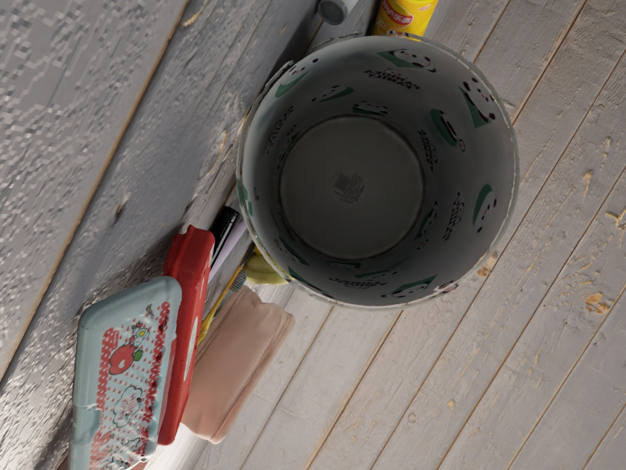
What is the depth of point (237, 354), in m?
0.788
